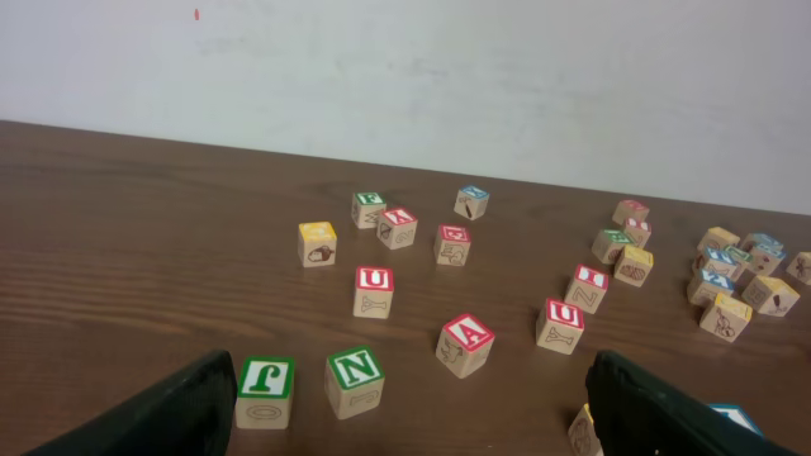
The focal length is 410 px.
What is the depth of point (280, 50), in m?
0.530
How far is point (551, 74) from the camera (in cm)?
57.2
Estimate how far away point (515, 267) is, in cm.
44.2
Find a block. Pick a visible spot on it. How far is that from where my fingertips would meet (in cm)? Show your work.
Where the fingertips would meet: at (403, 374), depth ~ 9.5 cm
Block: at (262, 407), depth ~ 23.7 cm
Forward = object depth - fingertip depth = 23.7 - 9.5 = 14.2 cm
Right of the fingertips ~ -8.3 cm
Down from the fingertips ~ 7.0 cm
Total distance = sqrt(forward**2 + right**2 + down**2) = sqrt(14.2**2 + (-8.3)**2 + 7.0**2) = 17.9 cm
